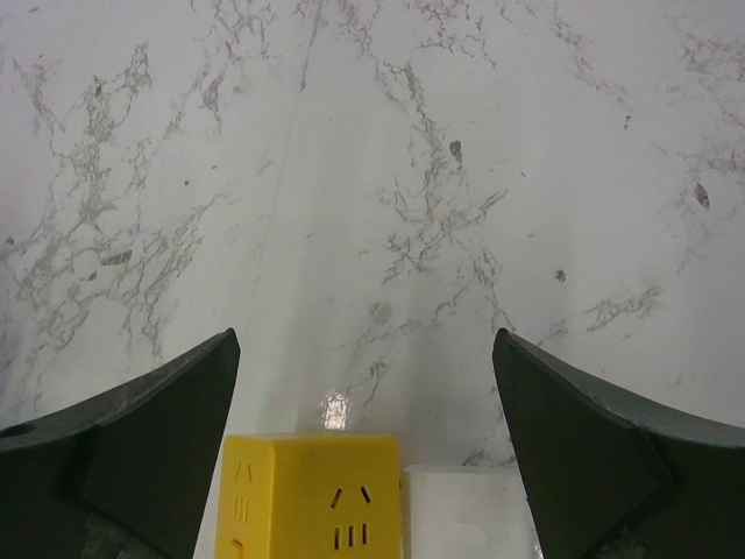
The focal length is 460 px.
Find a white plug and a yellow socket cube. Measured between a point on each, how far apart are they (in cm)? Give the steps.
White plug: pixel (466, 512), depth ≈ 18.8 cm
Yellow socket cube: pixel (312, 495), depth ≈ 16.9 cm
Gap across the image ≈ 6.4 cm
Depth gap = 18.8 − 16.9 = 1.9 cm
Straight-line distance = √(gap across the image² + depth gap²) = √(6.4² + 1.9²) = 6.7 cm
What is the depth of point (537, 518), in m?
0.113
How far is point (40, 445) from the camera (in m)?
0.065
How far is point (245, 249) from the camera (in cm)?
28.9
